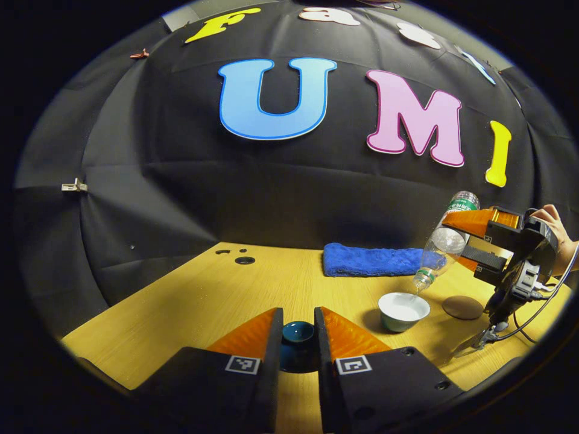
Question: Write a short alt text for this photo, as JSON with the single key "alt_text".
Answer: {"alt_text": "Fisheye view of two grippers at a table, one tilting a bottle over a small bowl, with colourful letters behind"}

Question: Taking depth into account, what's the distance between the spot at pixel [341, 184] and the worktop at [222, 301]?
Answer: 40.8 cm

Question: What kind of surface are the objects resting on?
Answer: They are resting on a light, yellowish wooden tabletop.

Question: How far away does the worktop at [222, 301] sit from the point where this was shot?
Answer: 28.6 cm

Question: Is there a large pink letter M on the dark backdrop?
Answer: Yes, a large pink letter M is on the dark backdrop.

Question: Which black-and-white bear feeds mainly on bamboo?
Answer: The giant panda

